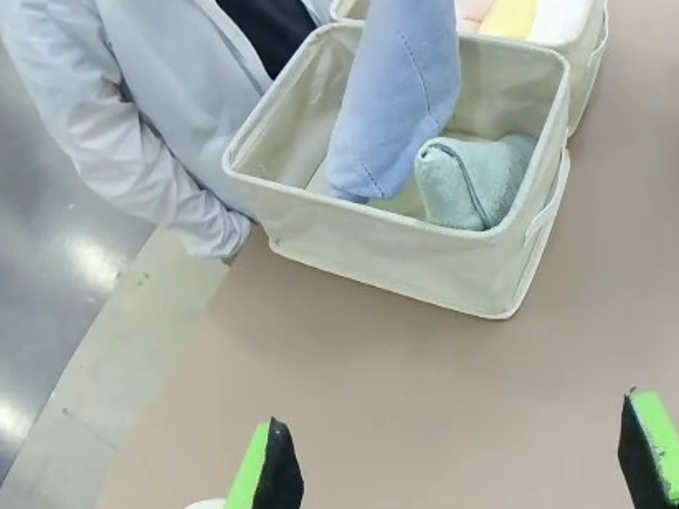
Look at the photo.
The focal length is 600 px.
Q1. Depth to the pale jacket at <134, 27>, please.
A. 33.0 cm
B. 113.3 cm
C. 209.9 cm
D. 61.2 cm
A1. D

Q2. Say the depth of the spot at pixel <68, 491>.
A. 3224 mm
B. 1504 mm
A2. B

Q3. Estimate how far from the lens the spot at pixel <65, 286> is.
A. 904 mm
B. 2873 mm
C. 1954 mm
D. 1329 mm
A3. C

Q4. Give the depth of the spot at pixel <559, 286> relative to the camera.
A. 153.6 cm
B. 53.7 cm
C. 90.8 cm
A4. B

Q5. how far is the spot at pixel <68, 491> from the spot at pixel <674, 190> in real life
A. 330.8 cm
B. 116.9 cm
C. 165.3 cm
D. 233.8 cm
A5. C

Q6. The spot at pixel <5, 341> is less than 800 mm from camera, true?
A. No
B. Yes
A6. A

